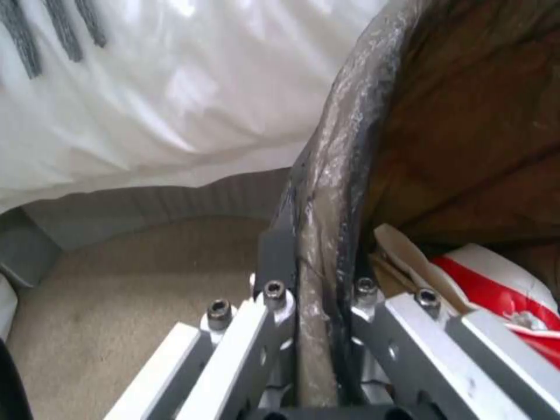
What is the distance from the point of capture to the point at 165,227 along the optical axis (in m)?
0.724

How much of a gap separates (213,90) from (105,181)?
0.234 metres

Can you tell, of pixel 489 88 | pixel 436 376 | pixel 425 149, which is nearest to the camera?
pixel 436 376

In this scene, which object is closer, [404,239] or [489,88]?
[489,88]

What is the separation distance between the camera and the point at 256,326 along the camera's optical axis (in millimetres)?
86

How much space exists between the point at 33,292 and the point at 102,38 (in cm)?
58.4

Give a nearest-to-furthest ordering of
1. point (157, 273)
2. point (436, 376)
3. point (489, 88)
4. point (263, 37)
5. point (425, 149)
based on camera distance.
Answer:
point (436, 376) → point (489, 88) → point (425, 149) → point (263, 37) → point (157, 273)

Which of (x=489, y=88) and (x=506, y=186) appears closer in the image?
(x=489, y=88)

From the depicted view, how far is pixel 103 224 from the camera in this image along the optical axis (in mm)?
675

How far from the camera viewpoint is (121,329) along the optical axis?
0.589 m

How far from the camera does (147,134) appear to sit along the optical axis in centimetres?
37.5

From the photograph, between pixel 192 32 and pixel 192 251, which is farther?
pixel 192 251

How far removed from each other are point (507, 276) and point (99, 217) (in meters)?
0.744

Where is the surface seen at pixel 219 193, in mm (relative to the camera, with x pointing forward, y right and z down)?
(630, -131, -31)

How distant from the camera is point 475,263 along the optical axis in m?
0.215

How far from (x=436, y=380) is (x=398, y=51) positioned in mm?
84

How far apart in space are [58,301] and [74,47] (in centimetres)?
51.0

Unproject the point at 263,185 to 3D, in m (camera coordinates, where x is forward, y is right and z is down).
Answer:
(0.593, -0.031, -0.041)

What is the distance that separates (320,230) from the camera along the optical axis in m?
0.105

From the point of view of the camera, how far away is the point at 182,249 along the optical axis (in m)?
0.683

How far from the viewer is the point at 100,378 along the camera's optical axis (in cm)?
54.1

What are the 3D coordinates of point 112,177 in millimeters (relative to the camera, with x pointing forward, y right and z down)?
(434, -254, -40)

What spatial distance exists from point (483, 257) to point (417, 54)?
0.148m
